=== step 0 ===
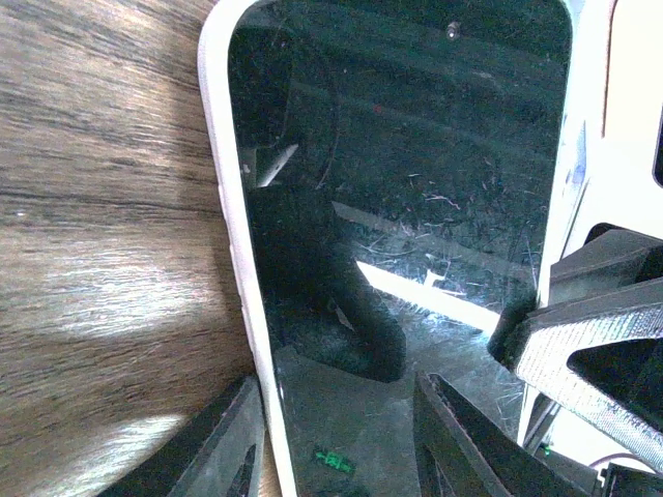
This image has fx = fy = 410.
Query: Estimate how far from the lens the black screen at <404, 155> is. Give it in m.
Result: 0.087 m
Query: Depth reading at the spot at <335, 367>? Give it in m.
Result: 0.095 m
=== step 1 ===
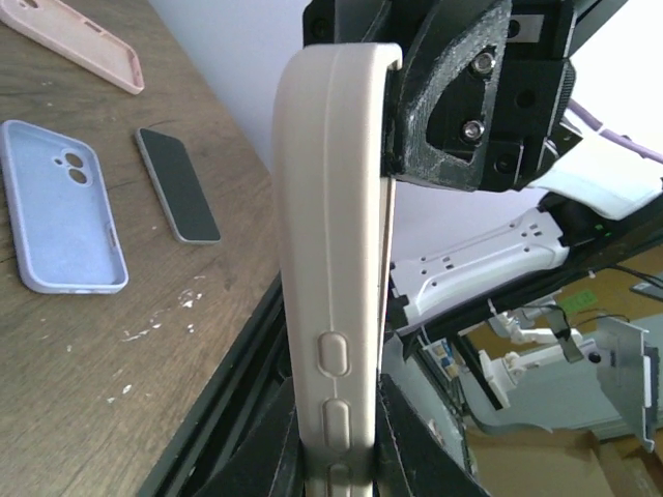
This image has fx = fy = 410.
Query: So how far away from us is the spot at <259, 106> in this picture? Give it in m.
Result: 0.739 m
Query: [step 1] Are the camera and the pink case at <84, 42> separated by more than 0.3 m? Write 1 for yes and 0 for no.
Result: 1
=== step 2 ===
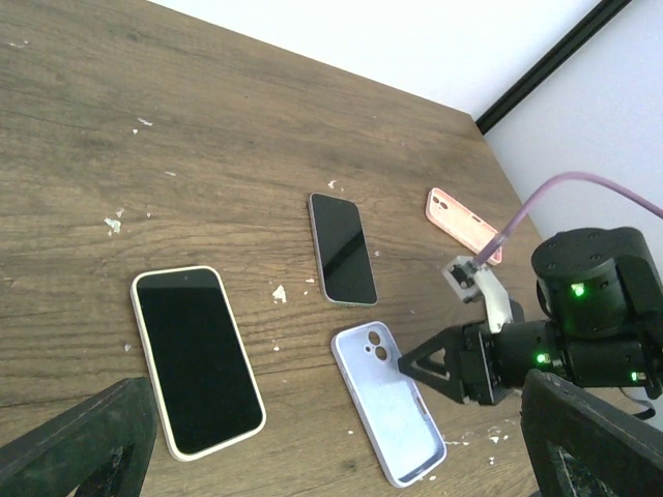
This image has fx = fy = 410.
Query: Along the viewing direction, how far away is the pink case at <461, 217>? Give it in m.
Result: 0.669 m
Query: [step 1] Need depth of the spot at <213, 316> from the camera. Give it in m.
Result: 0.425 m
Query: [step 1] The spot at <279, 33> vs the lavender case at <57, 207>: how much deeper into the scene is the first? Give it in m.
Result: 0.363 m
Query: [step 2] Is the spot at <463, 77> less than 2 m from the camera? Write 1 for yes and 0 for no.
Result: 1
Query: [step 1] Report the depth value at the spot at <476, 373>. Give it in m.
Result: 1.368 m
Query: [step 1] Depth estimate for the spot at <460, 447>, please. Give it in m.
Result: 0.874 m
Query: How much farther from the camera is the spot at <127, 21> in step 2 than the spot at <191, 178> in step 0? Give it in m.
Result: 0.427 m
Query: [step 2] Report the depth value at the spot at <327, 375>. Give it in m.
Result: 0.390 m
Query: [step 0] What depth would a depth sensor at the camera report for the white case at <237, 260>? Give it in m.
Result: 0.079 m
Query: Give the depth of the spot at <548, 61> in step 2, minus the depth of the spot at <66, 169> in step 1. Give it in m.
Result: 0.493 m
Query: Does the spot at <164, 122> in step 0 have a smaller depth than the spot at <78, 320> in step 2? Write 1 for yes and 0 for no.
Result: 1
